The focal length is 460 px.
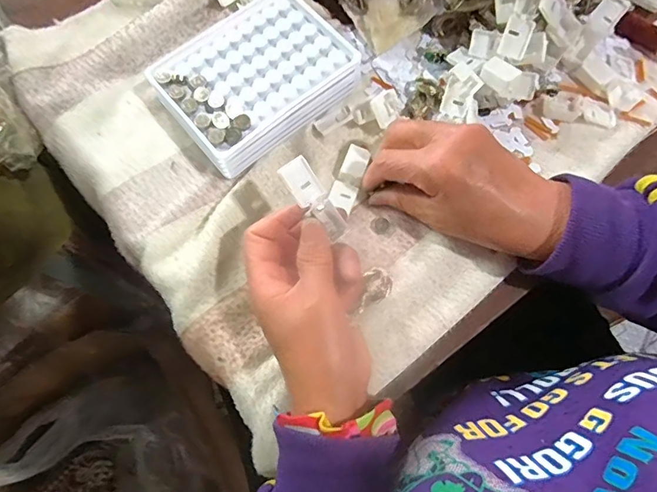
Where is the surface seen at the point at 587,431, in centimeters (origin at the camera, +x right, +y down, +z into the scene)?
(13.7, 9.8, 24.2)

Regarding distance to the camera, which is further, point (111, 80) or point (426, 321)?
point (111, 80)

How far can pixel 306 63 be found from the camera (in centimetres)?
34.3

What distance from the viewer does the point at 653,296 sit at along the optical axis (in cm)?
27.9

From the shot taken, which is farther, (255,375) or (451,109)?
(451,109)

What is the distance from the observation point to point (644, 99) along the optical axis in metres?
0.382

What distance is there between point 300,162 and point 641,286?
218 millimetres

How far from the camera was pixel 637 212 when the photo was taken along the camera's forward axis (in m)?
0.283

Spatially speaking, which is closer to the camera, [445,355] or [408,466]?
[408,466]

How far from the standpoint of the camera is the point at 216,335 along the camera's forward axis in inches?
12.20

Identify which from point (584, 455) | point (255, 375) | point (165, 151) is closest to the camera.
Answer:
point (584, 455)

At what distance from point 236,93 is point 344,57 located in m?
0.084

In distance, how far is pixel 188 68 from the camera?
33.8 centimetres

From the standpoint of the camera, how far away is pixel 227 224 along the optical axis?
0.323 m

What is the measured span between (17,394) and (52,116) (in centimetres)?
55.8

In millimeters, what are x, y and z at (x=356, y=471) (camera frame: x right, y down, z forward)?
(16, 125, 250)

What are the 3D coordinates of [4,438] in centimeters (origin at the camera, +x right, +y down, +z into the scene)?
(-49.8, 29.7, 69.0)

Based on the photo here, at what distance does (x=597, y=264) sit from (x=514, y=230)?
2.02 inches

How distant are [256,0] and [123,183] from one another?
6.83 inches

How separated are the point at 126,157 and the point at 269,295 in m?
0.171

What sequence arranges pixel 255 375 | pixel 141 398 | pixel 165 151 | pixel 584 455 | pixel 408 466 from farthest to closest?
pixel 141 398
pixel 165 151
pixel 255 375
pixel 408 466
pixel 584 455

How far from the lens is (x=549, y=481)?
0.747 feet

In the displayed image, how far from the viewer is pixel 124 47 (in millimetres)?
367
